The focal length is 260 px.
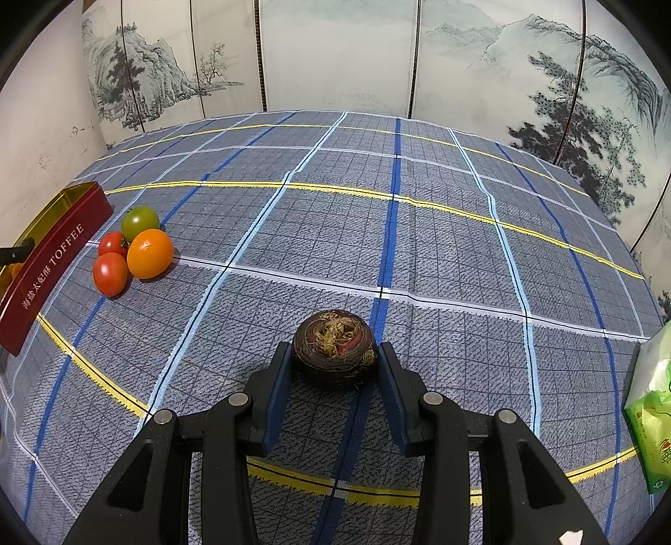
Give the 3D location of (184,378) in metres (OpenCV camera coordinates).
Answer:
(-0.081, 0.051, 0.116)

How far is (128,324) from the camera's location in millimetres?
135

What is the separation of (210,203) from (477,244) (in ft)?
0.793

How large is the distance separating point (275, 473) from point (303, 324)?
7.1 centimetres

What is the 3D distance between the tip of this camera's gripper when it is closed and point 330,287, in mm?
44

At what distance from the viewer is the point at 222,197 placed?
22.7cm

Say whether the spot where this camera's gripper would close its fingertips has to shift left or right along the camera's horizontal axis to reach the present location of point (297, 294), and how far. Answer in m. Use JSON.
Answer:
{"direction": "left", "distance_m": 0.022}

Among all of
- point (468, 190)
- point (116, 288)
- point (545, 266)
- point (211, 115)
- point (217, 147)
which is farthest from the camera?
point (211, 115)

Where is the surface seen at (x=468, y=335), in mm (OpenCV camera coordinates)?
(78, 29, 132)

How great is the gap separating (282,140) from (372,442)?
14.55 inches

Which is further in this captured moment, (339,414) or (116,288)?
(116,288)

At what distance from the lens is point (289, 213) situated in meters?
0.204

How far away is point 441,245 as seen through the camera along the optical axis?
18.0 centimetres

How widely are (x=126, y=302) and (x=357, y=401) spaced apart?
17.3 cm

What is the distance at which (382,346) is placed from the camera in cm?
10.9

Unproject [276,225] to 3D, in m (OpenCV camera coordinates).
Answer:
(-0.044, -0.046, 0.194)

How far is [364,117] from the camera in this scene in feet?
1.349

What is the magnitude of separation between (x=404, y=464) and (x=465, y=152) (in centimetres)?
40.0

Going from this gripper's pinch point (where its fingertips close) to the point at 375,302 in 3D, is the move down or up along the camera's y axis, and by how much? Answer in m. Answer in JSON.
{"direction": "up", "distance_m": 0.026}

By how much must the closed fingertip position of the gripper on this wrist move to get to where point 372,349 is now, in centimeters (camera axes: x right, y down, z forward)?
(1.6, -0.9, -2.1)

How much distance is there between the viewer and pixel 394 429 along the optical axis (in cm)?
7.5

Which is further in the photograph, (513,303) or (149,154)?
(149,154)

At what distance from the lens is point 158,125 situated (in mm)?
978

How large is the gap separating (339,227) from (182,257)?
0.124 metres

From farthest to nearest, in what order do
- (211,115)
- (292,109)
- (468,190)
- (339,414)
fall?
1. (211,115)
2. (292,109)
3. (468,190)
4. (339,414)

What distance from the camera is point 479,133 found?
1.946ft

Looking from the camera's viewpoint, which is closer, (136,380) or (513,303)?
(136,380)
